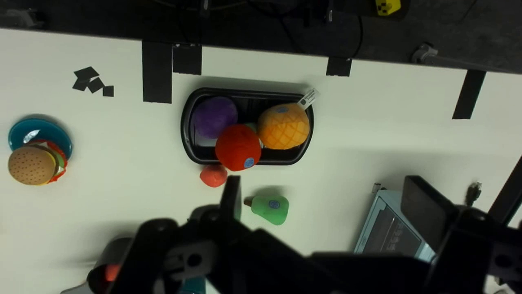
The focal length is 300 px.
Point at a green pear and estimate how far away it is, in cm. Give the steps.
Position in the image: (273, 209)
Endpoints: (251, 209), (288, 209)
Size in pixels = 288 - 251 = 37 px
True size ≈ 8.2 cm
Depth = focal length × true size / size in pixels = 300 × 8.2 / 37 = 66.5 cm
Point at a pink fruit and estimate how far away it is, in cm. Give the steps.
Position in the image: (214, 176)
Endpoints: (213, 165), (213, 187)
Size in pixels = 187 - 165 = 22 px
True size ≈ 4.5 cm
Depth = focal length × true size / size in pixels = 300 × 4.5 / 22 = 61.4 cm
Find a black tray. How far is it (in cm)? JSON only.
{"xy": [293, 159], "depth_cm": 63.0}
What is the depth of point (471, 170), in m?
0.772
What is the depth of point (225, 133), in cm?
51.2
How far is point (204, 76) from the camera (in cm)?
55.4
